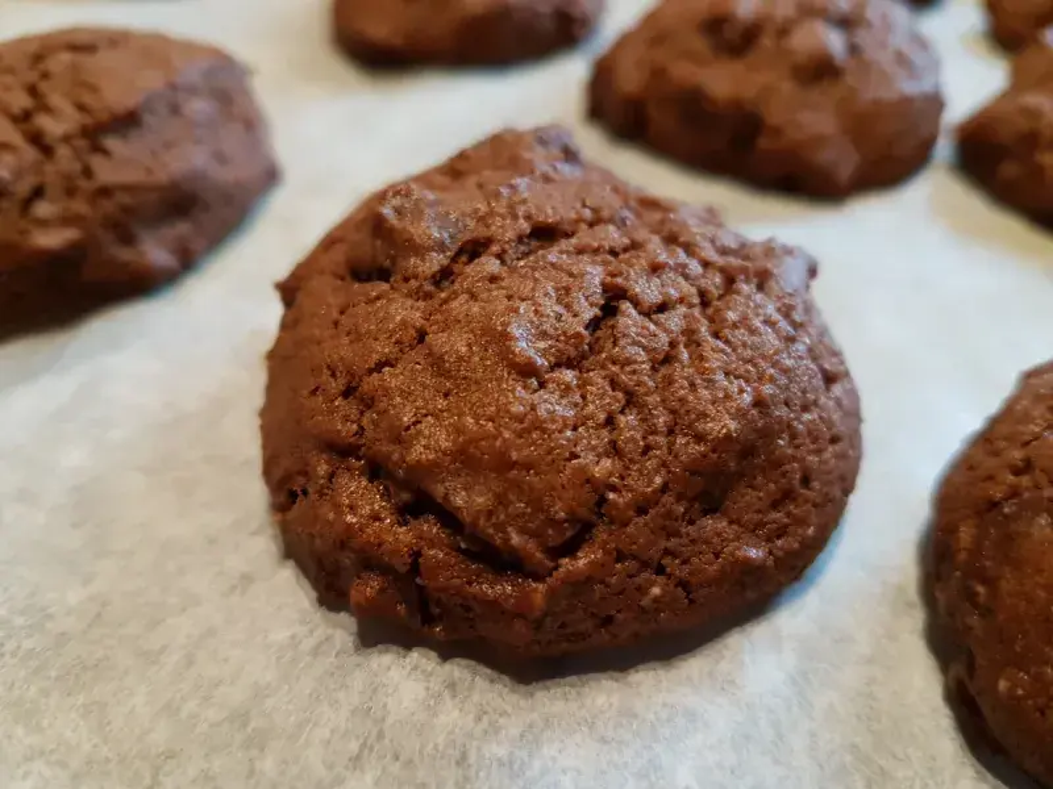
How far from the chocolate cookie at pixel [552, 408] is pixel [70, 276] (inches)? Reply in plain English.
Between pixel [70, 276] and the chocolate cookie at pixel [552, 408], the distance is 2.9in.
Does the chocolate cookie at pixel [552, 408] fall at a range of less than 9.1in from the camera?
yep
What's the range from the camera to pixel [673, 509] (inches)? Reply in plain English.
Pixel [673, 509] lies at roughly 6.0in from the camera.
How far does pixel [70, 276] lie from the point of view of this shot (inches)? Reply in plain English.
In this image, the depth of pixel [70, 276] is roughly 7.4in.
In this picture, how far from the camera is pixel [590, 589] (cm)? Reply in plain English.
In this image, the depth of pixel [590, 589] is roughly 15.1cm.
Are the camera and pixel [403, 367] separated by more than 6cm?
yep
